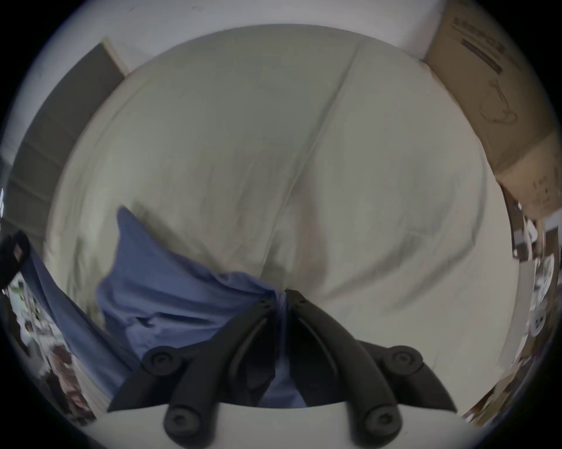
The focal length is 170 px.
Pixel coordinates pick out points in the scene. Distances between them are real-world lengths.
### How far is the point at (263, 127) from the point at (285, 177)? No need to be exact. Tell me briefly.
My estimate is 0.06 metres.

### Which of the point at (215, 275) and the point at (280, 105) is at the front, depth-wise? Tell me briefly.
The point at (215, 275) is closer.

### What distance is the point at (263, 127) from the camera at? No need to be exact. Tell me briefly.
Roughly 0.15 metres.

